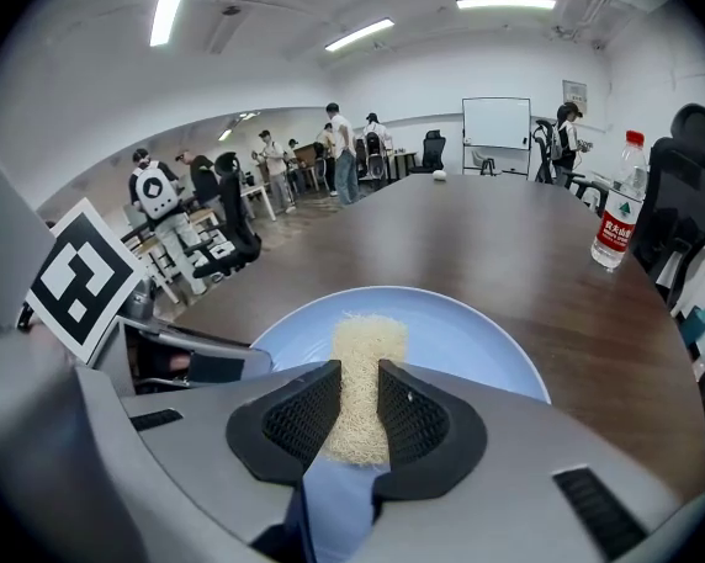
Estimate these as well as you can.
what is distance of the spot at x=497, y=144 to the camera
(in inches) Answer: 84 inches
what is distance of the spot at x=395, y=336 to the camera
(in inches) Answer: 5 inches
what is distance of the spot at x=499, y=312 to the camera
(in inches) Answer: 7 inches
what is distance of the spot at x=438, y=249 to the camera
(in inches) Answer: 12 inches
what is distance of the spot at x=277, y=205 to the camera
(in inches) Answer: 143 inches
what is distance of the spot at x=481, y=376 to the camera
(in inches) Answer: 5 inches
